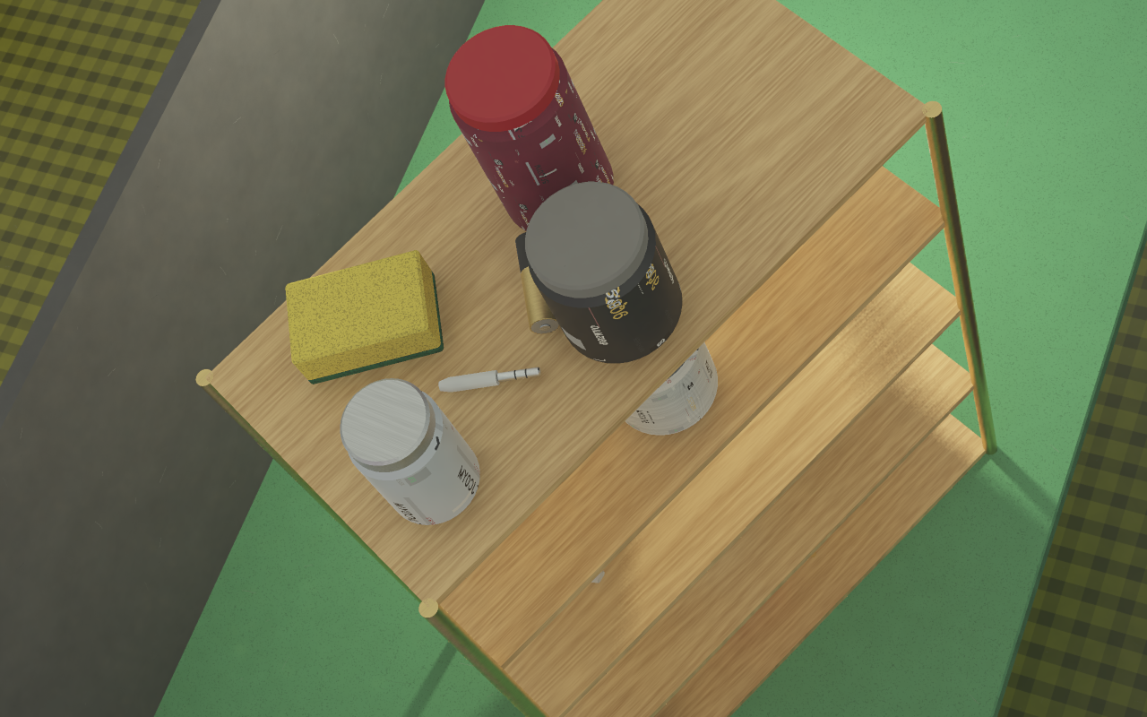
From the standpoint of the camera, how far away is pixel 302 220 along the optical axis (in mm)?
1980

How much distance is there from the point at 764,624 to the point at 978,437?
267 mm

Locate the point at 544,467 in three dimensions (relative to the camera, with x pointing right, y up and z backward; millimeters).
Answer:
(-19, -71, -1285)

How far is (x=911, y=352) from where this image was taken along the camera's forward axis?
157.6 cm

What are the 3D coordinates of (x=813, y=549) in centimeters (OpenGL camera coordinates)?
(20.6, -16.4, -168.4)

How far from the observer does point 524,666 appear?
1.545 meters

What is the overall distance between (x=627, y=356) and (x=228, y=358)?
295 mm

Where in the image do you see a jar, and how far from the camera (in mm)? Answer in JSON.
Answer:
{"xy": [603, 272], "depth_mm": 1210}

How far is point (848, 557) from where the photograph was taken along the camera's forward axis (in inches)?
71.91

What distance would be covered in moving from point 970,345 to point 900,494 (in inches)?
9.79

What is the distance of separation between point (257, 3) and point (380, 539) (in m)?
0.708

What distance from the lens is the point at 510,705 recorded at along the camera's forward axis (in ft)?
6.093

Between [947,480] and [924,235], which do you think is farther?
[947,480]

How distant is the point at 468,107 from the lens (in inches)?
48.63

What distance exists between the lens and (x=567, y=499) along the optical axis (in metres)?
1.434

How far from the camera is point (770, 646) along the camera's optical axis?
5.935ft

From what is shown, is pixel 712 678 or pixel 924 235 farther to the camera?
pixel 712 678

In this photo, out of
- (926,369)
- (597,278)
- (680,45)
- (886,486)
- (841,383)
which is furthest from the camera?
(886,486)
